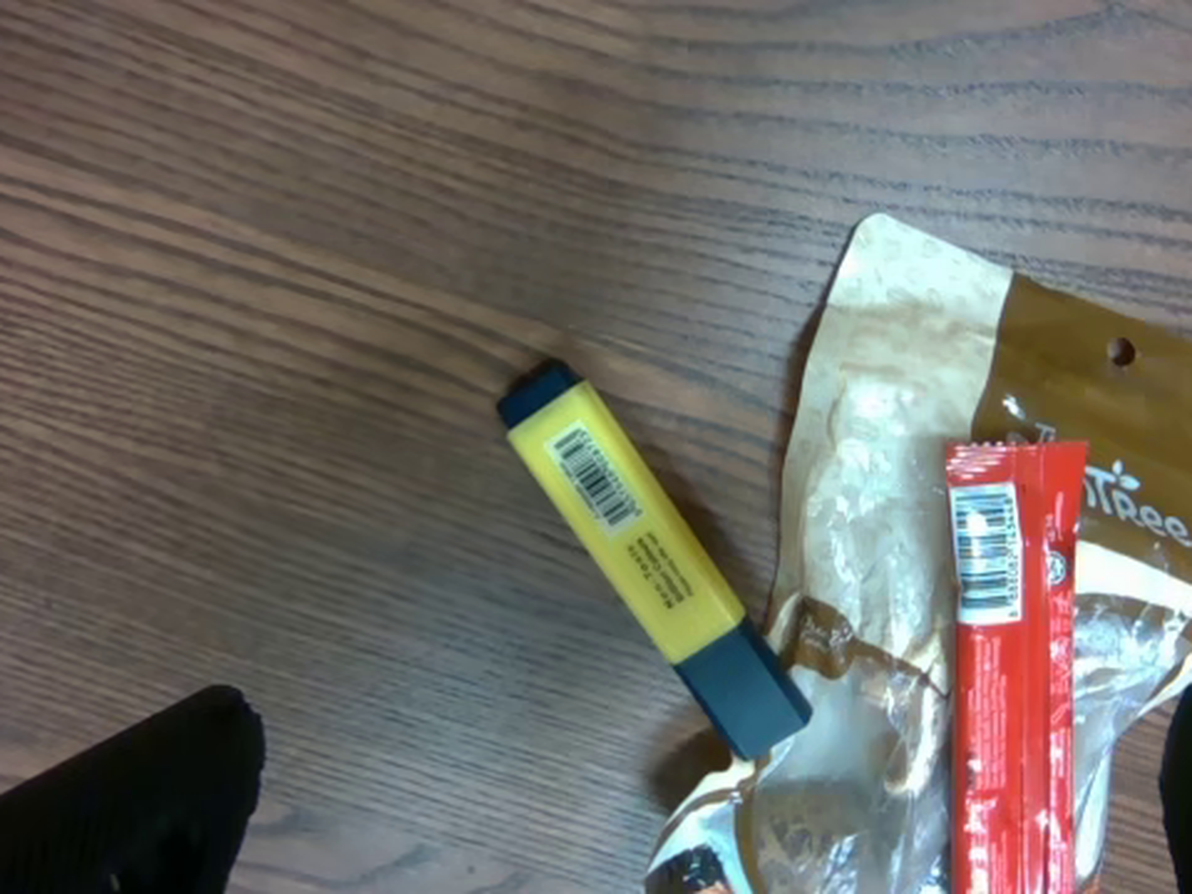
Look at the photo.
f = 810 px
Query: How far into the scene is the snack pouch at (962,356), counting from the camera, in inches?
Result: 8.0in
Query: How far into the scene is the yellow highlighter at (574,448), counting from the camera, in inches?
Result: 8.0in
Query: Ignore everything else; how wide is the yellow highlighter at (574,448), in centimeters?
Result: 2.4cm
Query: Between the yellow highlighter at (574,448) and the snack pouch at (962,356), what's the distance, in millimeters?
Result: 100mm
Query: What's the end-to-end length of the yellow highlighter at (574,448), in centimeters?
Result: 11.6cm
